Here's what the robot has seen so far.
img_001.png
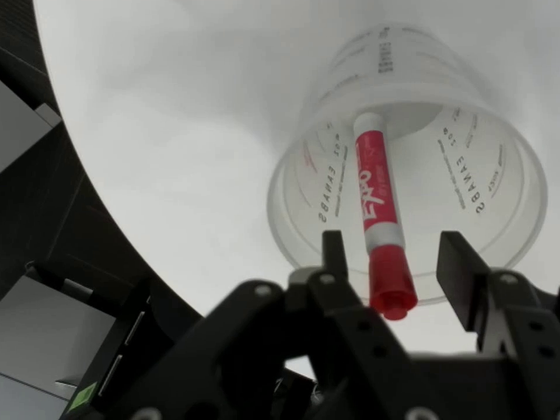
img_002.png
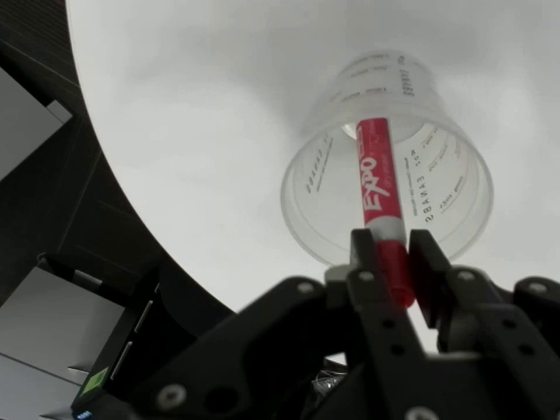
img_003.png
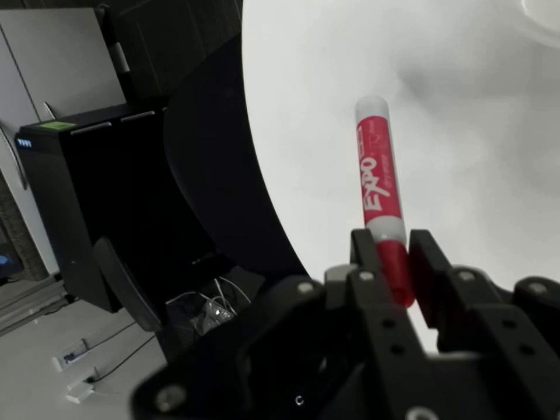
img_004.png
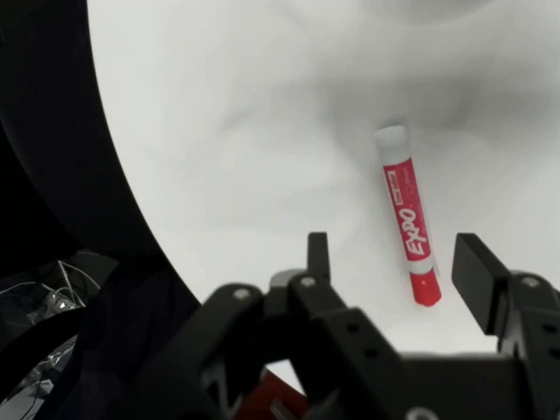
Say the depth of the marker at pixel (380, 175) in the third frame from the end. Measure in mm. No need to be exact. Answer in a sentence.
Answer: The depth of the marker at pixel (380, 175) in the third frame from the end is 187 millimeters.
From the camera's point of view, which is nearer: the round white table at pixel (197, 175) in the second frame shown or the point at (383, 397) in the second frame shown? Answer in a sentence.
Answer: Of the round white table at pixel (197, 175) in the second frame shown and the point at (383, 397) in the second frame shown, the camera is closer to the point at (383, 397) in the second frame shown.
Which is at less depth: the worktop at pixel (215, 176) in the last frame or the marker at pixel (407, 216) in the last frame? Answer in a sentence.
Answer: From the camera's viewpoint, the closer of the worktop at pixel (215, 176) in the last frame and the marker at pixel (407, 216) in the last frame is the marker.
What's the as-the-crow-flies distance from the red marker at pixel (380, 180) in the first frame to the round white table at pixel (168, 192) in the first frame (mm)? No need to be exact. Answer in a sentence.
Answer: In the real scene, the red marker at pixel (380, 180) in the first frame and the round white table at pixel (168, 192) in the first frame are separated by 163 millimeters, point to point.
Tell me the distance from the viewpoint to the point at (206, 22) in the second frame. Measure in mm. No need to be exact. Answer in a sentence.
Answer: Measured from the camera, the point at (206, 22) in the second frame is 254 millimeters away.
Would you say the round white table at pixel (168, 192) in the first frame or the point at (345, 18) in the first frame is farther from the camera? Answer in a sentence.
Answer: Comparing the round white table at pixel (168, 192) in the first frame with the point at (345, 18) in the first frame, the object at greater depth is the round white table at pixel (168, 192) in the first frame.
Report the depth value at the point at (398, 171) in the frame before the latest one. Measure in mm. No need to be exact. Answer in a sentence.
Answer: The camera sees the point at (398, 171) in the frame before the latest one at a depth of 339 millimeters.
